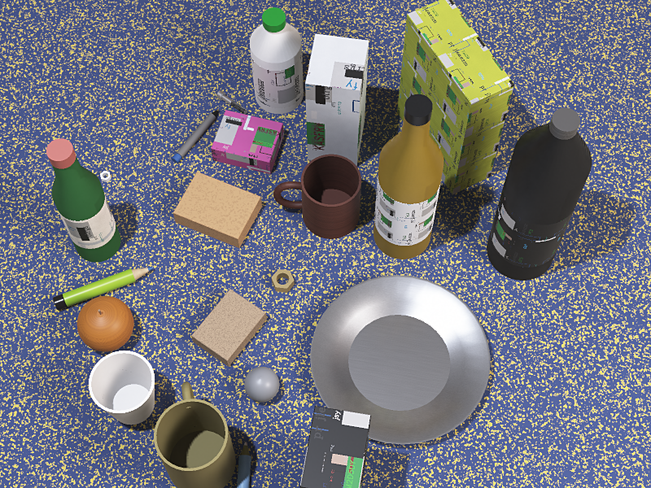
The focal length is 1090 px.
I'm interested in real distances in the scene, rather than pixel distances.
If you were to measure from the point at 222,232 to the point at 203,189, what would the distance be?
0.069 meters

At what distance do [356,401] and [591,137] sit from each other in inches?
19.95

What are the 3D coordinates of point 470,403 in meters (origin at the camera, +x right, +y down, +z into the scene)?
(0.175, 0.193, 1.318)

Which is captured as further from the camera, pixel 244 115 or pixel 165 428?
pixel 244 115

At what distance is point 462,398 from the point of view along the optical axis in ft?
4.353

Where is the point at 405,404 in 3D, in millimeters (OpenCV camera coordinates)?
(98, 196, 1334)

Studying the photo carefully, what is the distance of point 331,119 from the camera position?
1.394m

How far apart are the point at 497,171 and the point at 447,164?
0.091m

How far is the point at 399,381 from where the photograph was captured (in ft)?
4.423

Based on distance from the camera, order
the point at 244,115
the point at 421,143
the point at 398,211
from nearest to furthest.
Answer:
the point at 421,143 → the point at 398,211 → the point at 244,115

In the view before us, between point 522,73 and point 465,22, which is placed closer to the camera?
point 465,22

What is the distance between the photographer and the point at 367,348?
4.486ft

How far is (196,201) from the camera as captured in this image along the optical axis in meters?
1.435

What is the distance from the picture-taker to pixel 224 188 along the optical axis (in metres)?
1.444

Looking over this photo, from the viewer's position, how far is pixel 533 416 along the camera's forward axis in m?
1.331

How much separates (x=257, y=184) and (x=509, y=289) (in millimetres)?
364

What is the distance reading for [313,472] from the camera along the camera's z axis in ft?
3.710
